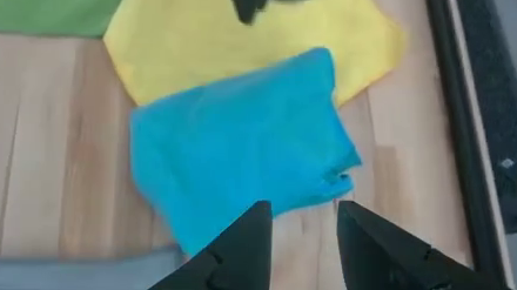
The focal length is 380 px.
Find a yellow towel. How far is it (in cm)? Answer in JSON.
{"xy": [179, 41], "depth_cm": 39.8}
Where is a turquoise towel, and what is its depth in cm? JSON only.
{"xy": [241, 142], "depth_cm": 34.7}
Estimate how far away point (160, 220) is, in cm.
34.8
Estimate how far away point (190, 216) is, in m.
0.32
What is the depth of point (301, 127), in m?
0.36
